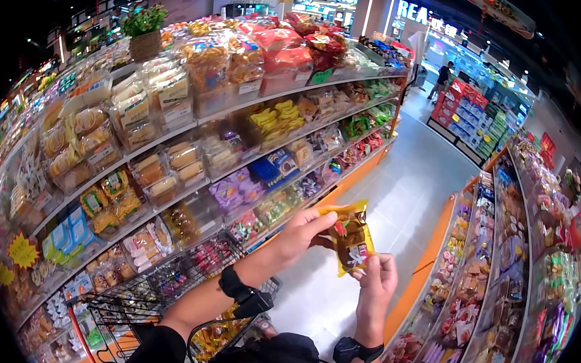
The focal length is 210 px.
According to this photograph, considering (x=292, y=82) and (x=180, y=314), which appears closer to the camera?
(x=180, y=314)

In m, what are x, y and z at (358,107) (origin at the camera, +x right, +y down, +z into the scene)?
(0.470, -0.521, 1.305)

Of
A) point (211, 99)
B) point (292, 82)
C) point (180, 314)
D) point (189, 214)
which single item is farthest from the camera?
point (189, 214)

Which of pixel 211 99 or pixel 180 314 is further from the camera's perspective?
pixel 211 99

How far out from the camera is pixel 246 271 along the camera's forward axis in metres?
0.290

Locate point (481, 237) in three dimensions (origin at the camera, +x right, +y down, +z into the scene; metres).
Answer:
(1.300, 0.356, 0.884)

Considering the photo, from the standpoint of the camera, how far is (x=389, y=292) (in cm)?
25.4

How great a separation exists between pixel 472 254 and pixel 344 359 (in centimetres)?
121.8

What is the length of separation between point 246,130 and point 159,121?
486 millimetres

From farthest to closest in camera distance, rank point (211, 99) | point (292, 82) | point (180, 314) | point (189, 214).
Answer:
1. point (189, 214)
2. point (292, 82)
3. point (211, 99)
4. point (180, 314)

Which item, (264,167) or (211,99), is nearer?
(211,99)

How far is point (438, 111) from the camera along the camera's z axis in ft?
12.806

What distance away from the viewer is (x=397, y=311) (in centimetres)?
118.6

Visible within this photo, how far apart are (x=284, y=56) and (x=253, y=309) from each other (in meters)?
0.739

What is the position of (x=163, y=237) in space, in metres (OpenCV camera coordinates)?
(-0.537, 0.229, 0.719)

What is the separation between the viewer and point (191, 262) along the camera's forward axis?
0.913 m

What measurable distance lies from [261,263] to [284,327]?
1.228 m

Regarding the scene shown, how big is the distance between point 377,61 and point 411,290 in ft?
5.801

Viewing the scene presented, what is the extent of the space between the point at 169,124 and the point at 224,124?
1.331 ft

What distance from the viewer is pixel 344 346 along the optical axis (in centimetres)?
25.3

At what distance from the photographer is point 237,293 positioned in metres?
0.292

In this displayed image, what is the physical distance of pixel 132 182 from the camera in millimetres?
580

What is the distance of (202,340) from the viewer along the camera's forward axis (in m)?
0.659
